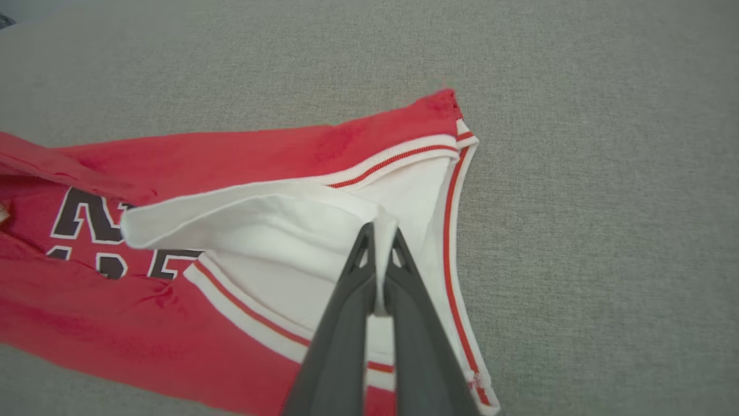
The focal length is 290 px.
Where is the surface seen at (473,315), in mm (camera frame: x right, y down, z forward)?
(55, 57, 149)

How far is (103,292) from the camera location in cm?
16.6

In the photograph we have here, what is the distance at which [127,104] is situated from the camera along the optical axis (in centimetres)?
23.4

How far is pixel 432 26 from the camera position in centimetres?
23.4

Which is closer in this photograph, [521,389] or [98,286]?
[521,389]

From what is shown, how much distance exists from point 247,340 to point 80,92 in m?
0.29

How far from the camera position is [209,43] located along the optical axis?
0.833ft

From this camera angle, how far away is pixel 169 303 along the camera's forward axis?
160 mm

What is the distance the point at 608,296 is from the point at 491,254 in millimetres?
62

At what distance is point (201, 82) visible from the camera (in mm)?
232

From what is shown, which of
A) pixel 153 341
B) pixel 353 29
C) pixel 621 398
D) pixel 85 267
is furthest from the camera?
pixel 353 29

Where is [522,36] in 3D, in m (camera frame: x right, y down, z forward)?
(0.121, -0.135, 0.220)

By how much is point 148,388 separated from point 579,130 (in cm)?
30.0

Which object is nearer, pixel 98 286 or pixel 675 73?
pixel 98 286

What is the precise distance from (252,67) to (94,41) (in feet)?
0.70

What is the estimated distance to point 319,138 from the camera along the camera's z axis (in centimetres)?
18.8

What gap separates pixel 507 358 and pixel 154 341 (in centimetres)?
18.8

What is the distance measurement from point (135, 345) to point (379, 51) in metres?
0.25

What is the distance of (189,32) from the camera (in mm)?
267

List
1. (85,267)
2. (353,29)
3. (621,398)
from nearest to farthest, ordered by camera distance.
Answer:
(621,398)
(85,267)
(353,29)

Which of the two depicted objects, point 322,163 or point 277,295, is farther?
point 322,163

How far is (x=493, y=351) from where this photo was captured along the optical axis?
14.3 cm

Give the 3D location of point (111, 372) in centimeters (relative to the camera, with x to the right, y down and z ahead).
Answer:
(-14.7, 9.5, 15.5)
